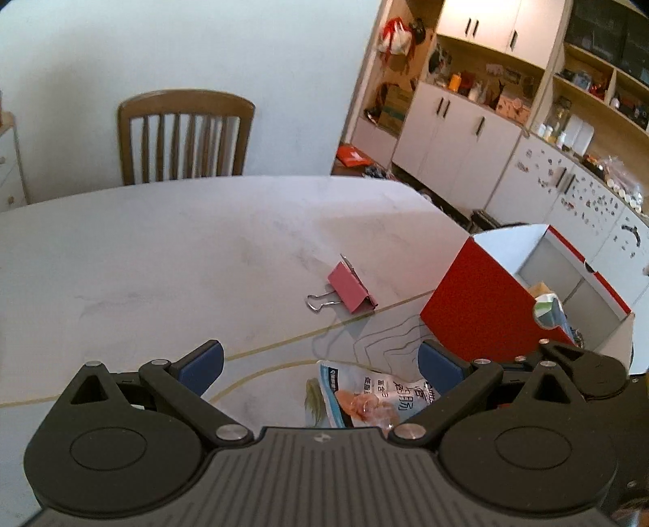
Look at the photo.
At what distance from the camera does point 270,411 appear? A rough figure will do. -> 20 centimetres from the camera.
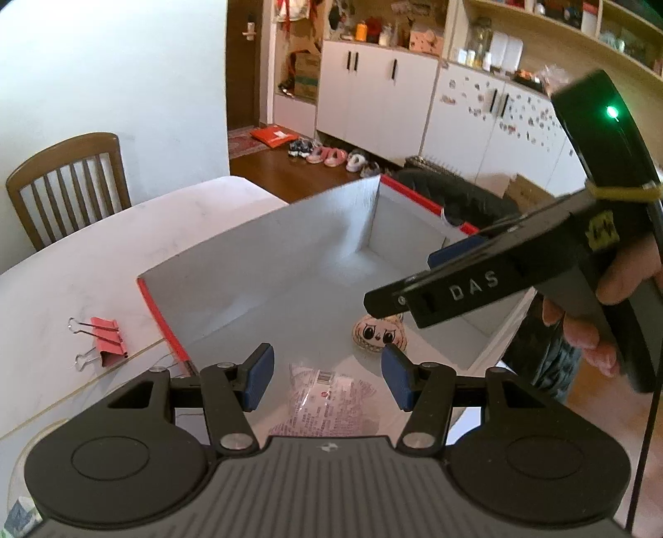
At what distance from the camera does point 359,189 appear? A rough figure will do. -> 33 centimetres from the camera.
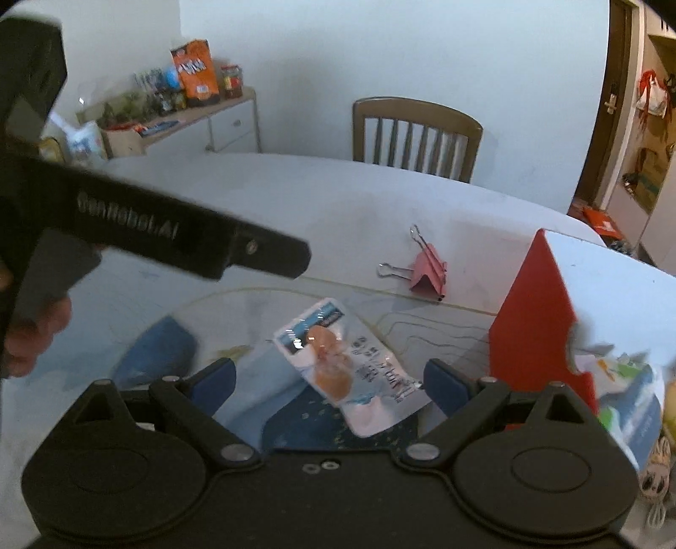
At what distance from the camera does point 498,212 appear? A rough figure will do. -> 41 centimetres from the camera.
